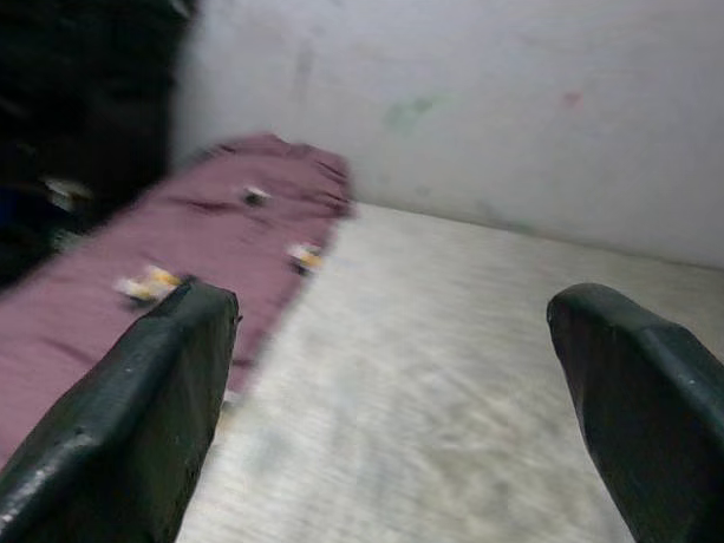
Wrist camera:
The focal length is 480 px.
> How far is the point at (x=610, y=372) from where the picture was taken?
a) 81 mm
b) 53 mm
a) 81 mm
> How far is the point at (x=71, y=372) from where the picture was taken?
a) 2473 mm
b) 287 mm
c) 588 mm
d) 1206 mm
c) 588 mm
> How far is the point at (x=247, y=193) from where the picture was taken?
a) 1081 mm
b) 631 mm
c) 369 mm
a) 1081 mm
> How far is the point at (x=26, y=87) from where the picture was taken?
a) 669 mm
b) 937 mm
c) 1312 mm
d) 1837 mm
b) 937 mm
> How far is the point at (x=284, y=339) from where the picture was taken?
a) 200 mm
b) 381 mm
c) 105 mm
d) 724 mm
d) 724 mm
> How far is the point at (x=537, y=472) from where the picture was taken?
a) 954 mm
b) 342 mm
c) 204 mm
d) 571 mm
d) 571 mm
